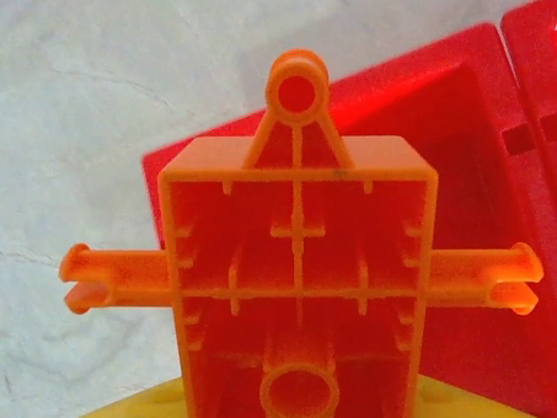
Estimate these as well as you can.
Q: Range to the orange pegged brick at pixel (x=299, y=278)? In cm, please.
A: 6.0 cm
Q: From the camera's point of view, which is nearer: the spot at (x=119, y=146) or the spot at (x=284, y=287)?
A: the spot at (x=284, y=287)
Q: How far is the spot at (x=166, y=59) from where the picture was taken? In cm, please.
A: 26.6 cm
